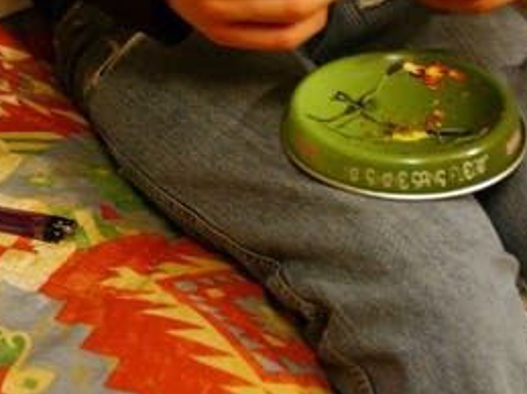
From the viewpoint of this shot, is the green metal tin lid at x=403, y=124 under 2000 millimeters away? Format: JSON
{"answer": true}
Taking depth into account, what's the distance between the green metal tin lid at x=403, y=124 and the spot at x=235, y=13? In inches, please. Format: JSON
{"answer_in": 5.7}
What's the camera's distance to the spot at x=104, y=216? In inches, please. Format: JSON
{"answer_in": 37.3}
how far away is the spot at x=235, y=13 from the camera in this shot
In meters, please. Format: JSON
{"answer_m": 0.794}
